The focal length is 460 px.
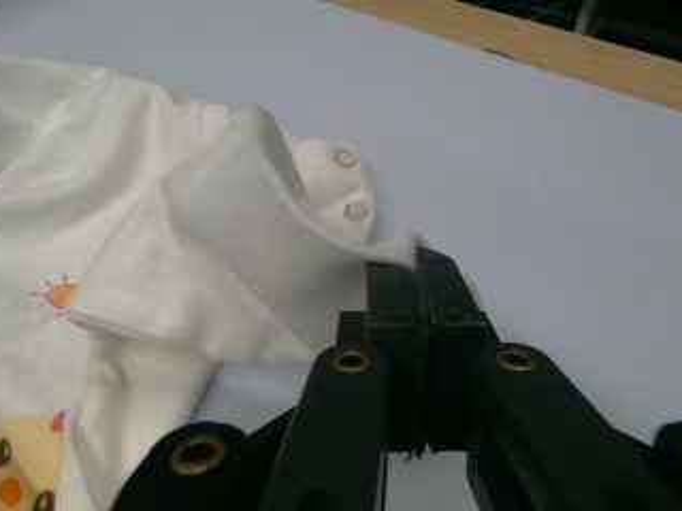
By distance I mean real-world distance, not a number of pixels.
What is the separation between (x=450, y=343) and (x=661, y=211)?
22.9cm

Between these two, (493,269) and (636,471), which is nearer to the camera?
(636,471)

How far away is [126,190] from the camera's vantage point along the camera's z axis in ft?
0.899

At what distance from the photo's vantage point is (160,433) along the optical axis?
18.7cm

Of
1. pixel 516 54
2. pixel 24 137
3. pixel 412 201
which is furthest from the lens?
pixel 516 54

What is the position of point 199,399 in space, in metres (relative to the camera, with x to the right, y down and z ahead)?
(-0.059, 0.060, 0.196)

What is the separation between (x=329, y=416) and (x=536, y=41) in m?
0.416

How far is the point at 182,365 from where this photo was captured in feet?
0.653

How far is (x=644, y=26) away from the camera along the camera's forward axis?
1.512 metres

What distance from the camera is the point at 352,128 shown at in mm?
299

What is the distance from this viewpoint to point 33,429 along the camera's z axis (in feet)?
0.641

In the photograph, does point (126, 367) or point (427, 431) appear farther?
point (126, 367)

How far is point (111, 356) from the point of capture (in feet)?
0.657

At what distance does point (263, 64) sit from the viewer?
35.1 cm

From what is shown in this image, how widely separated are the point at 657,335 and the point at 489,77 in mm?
207

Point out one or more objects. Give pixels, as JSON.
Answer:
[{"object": "shirt", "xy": [237, 245]}]

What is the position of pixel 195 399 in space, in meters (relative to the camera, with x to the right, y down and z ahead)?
(-0.060, 0.059, 0.195)

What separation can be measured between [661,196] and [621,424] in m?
0.140
